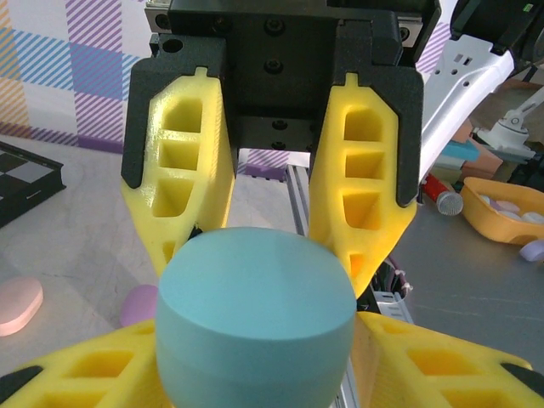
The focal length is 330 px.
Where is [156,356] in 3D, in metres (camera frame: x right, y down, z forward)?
(-0.022, 0.031, 0.067)

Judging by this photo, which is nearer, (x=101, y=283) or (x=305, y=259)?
(x=305, y=259)

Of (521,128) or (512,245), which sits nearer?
(512,245)

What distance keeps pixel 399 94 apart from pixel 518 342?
547mm

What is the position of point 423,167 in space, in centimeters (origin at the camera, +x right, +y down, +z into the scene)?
(17.7, -4.3, 37.6)

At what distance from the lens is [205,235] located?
8.3 centimetres

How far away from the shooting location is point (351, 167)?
96mm

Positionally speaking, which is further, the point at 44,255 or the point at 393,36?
the point at 44,255

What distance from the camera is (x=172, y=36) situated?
100 millimetres

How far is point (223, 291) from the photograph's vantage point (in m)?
0.06

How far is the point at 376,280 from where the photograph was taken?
0.52 m

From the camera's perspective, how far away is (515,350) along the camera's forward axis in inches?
18.08

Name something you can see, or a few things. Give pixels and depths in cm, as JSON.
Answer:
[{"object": "case", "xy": [255, 314], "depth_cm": 5.8}]

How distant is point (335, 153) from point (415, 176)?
2.2cm

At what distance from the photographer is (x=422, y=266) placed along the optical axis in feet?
1.85

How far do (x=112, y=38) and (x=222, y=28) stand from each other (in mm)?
592

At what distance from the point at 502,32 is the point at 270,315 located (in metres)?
0.40

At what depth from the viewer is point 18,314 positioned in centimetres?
31.7
